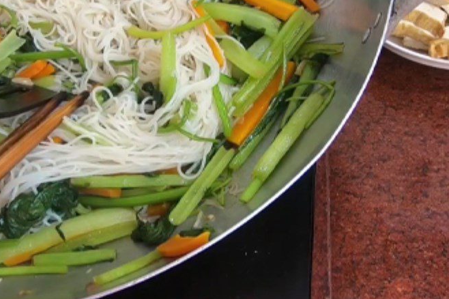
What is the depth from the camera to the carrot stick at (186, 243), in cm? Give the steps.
Opposite edges: (157, 253), (210, 235)
Actual size across the line of sight ~ 2.7 cm
Size in pixels = sqrt((210 - 157)**2 + (253 - 235)**2) = 56 px
Focal length ~ 910 px
Depth = focal length * actual size / size in pixels = 910 * 2.7 / 56 = 43.9 cm
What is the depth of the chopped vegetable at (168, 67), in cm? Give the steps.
Opposite edges: (168, 31), (168, 102)
Actual size across the line of sight ~ 3.9 cm
Size in pixels = 102 - 31 = 71 px
Depth = focal length * actual size / size in pixels = 910 * 3.9 / 71 = 50.0 cm
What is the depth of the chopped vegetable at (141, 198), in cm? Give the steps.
Opposite edges: (81, 202), (185, 192)
Actual size across the line of sight ~ 5.5 cm
Size in pixels = sqrt((185 - 81)**2 + (202 - 192)**2) = 104 px
Depth = focal length * actual size / size in pixels = 910 * 5.5 / 104 = 48.1 cm
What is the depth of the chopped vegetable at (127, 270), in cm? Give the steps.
Opposite edges: (93, 284), (160, 254)
Actual size across the line of sight ~ 3.6 cm
Size in pixels = sqrt((160 - 93)**2 + (284 - 254)**2) = 73 px
Depth = focal length * actual size / size in pixels = 910 * 3.6 / 73 = 44.9 cm
